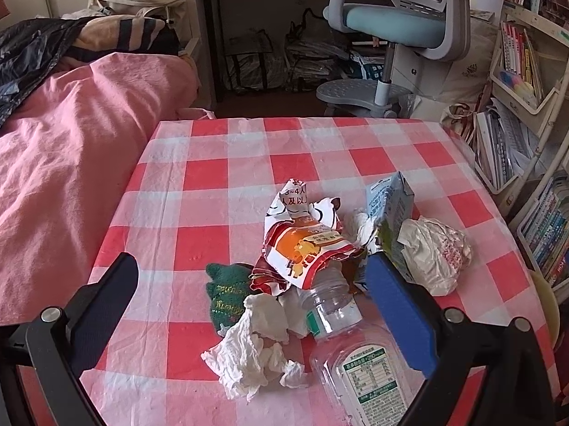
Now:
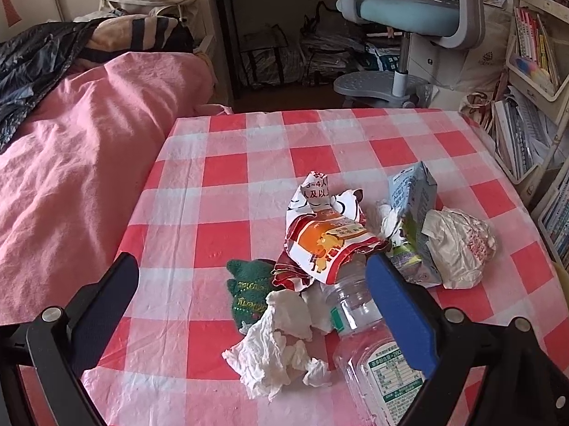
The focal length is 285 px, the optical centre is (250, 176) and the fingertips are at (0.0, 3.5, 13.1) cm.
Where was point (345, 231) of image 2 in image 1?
[322, 238]
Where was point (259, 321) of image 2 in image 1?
[237, 323]
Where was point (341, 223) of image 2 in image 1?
[318, 230]
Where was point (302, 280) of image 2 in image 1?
[278, 285]
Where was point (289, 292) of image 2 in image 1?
[266, 296]
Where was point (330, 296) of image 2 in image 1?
[306, 300]
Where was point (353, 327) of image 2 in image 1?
[328, 331]
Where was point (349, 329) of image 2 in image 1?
[325, 333]
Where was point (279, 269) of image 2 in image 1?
[257, 273]
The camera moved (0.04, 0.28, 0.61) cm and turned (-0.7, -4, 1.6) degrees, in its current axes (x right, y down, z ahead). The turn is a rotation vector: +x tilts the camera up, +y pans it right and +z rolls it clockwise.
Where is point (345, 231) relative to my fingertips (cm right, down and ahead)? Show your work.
Same point in image 1: (322, 238)
Lens distortion: small
With the camera's turn undone = (322, 238) rotated by (0.7, 4, -1.6) degrees = (345, 233)
Disparity in y = 233 - 231 = 2 px, too small to triangulate
Depth ~ 21.4 cm
Right of the camera ~ 7.6 cm
Down from the camera ~ 4.4 cm
From the fingertips = (right, down, depth) - fingertips = (7.6, 4.4, 21.4) - (0.0, 3.5, 13.1) = (7.6, 0.9, 8.3) cm
Between the fingers? no
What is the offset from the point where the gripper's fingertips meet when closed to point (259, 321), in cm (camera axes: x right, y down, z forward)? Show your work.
Same point in image 1: (237, 323)
Lens distortion: too large to triangulate
Depth ~ 18.0 cm
Right of the camera ~ 0.6 cm
Down from the camera ~ 10.2 cm
From the fingertips = (right, down, depth) - fingertips = (0.6, 10.2, 18.0) - (0.0, 3.5, 13.1) = (0.6, 6.7, 4.9) cm
Between the fingers? no
